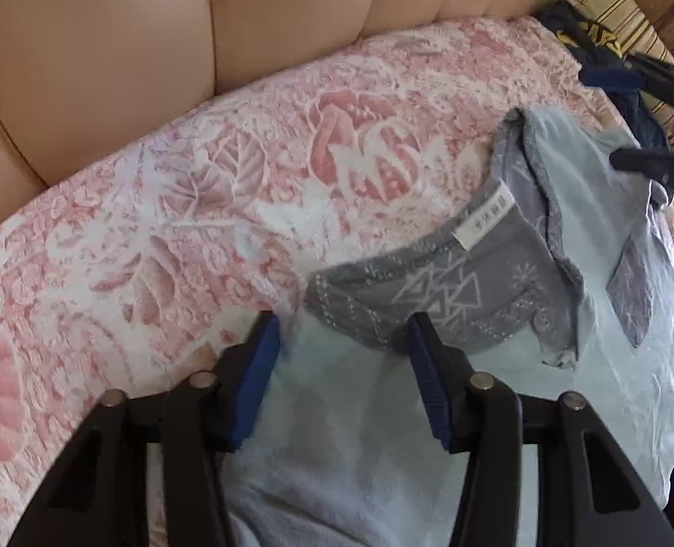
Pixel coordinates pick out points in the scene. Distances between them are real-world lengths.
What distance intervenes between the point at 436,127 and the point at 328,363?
15.2cm

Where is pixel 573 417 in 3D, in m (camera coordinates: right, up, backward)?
(0.058, -0.037, -0.059)

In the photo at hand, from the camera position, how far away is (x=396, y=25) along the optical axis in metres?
0.231

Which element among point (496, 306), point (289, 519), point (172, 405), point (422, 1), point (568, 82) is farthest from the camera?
point (568, 82)

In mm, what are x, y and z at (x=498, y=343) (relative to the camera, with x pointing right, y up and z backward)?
(76, -34, -138)

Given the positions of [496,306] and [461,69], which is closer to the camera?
[496,306]

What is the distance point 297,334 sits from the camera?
0.124m

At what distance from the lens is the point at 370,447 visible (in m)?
0.117

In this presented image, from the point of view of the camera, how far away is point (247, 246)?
13.0cm

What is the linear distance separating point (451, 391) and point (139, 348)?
10.6cm

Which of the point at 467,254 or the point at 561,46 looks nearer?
the point at 467,254

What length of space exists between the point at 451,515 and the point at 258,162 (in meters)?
0.190

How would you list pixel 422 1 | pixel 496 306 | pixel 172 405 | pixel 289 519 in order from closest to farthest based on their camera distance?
pixel 172 405, pixel 289 519, pixel 496 306, pixel 422 1

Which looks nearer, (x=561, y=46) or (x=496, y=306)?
(x=496, y=306)

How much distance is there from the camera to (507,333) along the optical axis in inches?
5.48

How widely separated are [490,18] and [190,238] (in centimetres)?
42.7

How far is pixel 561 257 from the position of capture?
0.469ft

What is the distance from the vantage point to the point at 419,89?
19.8 cm

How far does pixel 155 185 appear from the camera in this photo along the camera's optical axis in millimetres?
130

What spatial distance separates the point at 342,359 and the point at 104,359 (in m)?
0.096

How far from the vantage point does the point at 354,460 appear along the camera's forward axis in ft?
0.370

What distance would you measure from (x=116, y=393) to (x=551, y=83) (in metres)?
0.468

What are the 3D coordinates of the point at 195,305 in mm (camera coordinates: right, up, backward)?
(-54, -13, -115)
